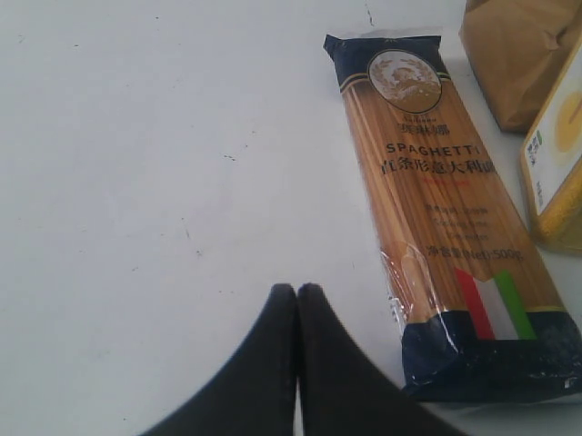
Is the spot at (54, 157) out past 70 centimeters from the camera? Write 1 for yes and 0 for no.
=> 0
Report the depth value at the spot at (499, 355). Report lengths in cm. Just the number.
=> 15.5
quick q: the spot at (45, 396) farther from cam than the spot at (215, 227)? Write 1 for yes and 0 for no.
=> 0
